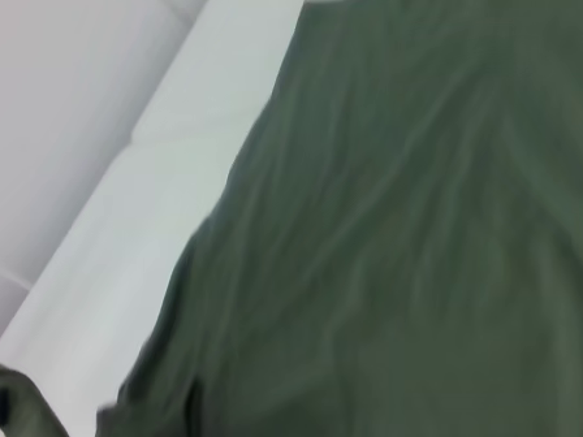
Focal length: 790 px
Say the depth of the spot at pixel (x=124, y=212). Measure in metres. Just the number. 0.844
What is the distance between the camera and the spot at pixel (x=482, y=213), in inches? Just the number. 16.8
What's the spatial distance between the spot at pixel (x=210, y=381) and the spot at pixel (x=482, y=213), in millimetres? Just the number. 216
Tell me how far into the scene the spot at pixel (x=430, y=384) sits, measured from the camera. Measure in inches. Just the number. 15.1
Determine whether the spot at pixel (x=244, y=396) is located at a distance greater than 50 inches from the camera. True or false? False
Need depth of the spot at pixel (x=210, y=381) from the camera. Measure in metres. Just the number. 0.524
